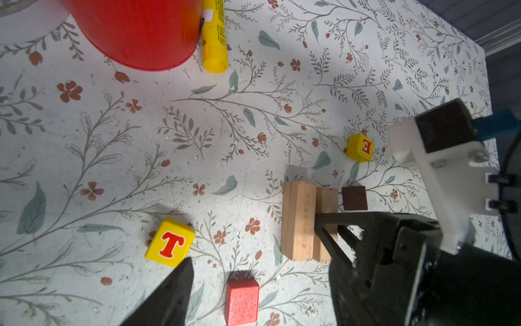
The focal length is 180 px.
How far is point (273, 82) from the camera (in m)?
0.23
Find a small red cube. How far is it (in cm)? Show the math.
Position in the image: (241, 309)
Endpoints: (225, 301), (258, 303)
Size in the image = √((258 - 225)² + (303 - 301)²) = 33 px
Physical size ≈ 3.2 cm
Distance from the camera = focal length · physical size / size in the image = 180 · 3.2 / 33 = 17.5 cm
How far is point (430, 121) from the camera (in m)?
0.12
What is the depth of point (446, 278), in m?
0.11
